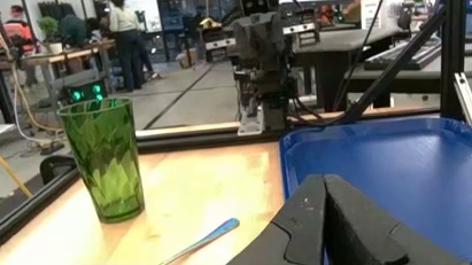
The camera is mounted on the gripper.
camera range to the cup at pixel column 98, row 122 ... 464 millimeters.
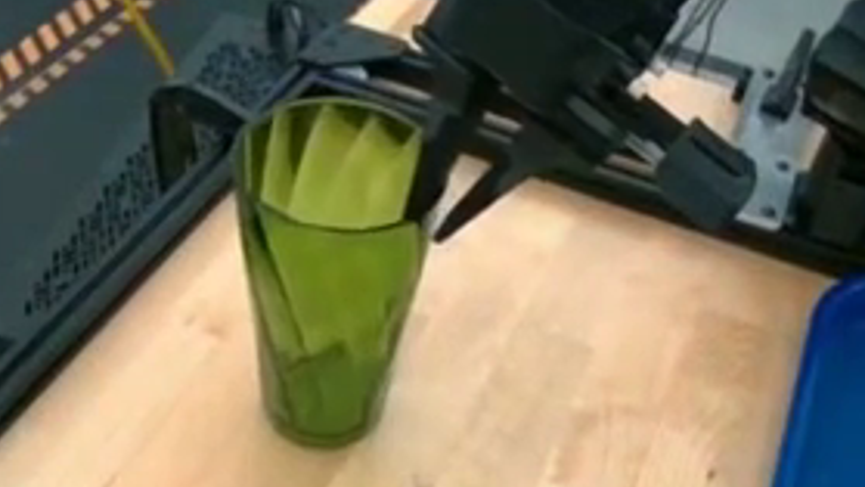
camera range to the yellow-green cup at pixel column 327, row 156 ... 437 millimeters.
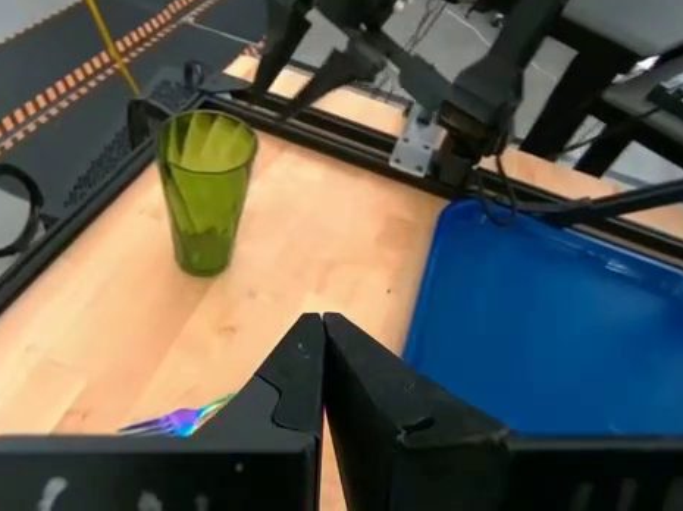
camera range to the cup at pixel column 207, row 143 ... 452 millimeters.
